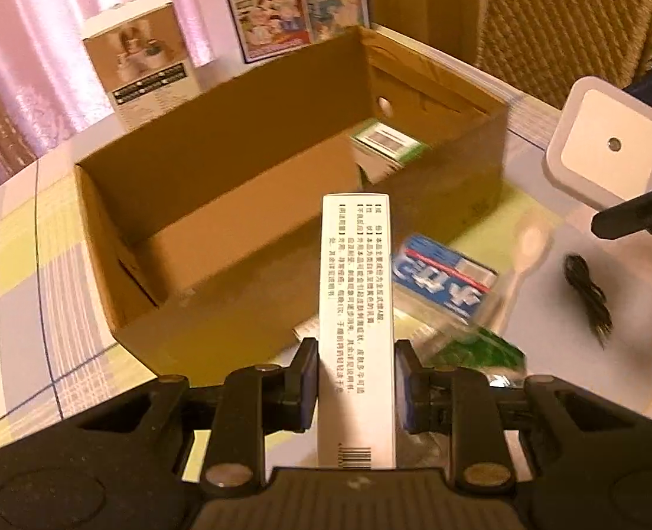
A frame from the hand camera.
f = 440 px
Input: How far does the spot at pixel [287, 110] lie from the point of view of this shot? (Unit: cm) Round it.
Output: Approx. 45 cm
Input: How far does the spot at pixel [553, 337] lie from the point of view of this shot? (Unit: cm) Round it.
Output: Approx. 32 cm
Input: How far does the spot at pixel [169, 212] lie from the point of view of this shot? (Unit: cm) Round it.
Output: Approx. 45 cm
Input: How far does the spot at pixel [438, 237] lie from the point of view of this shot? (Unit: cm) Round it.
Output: Approx. 38 cm
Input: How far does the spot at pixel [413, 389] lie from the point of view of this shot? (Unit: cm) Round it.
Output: Approx. 10 cm
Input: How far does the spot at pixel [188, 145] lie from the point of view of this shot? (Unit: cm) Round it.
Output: Approx. 41 cm
